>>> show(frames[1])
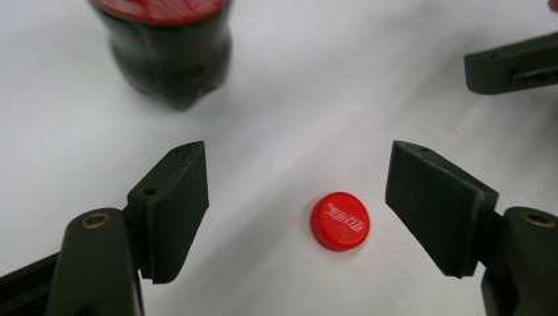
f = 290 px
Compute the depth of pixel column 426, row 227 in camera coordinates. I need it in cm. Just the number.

8.6

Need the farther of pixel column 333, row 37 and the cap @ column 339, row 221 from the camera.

pixel column 333, row 37

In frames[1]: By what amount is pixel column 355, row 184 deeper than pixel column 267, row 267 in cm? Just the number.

2.8

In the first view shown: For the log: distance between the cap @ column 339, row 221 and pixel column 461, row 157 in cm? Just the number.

10.9

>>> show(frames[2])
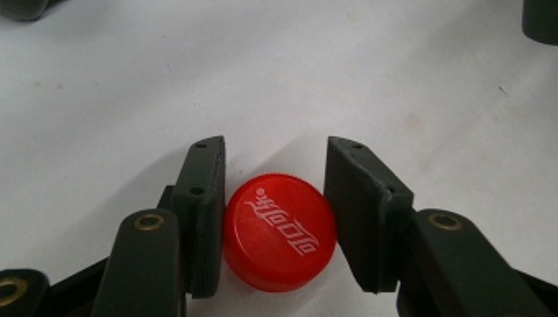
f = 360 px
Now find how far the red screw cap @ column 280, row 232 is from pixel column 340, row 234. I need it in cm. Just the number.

1.8

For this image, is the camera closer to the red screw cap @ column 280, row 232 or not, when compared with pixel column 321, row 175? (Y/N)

Y

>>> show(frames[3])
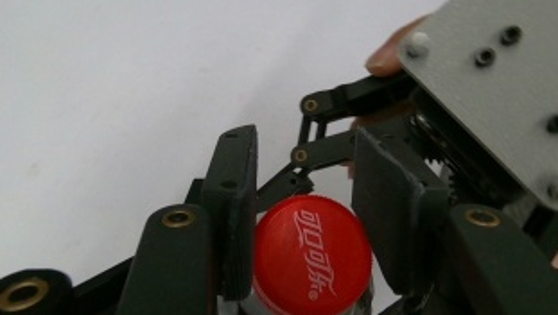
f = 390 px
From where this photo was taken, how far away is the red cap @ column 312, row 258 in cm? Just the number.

9.0

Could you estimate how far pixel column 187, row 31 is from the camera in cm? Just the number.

35.5

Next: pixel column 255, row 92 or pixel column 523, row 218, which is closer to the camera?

pixel column 523, row 218

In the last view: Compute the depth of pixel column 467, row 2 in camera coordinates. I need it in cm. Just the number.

10.3

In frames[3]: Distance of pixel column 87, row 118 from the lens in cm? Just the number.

29.9

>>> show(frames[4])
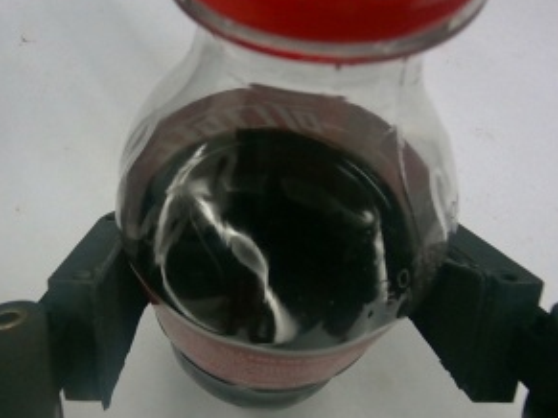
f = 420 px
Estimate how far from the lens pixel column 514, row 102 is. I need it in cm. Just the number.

26.1

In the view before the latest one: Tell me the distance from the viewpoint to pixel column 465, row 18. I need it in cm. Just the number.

10.3

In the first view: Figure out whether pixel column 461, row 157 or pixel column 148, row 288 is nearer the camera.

pixel column 148, row 288

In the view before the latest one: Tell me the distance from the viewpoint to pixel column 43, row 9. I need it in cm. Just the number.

33.5

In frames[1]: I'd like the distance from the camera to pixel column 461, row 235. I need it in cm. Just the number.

7.4

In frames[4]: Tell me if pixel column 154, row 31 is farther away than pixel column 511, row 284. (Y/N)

Y

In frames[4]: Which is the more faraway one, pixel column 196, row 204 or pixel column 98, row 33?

pixel column 98, row 33

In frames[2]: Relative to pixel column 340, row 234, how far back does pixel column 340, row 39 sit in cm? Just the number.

4.7

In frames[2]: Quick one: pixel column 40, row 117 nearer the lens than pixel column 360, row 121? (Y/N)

Y

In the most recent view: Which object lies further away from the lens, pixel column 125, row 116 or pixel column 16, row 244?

pixel column 125, row 116

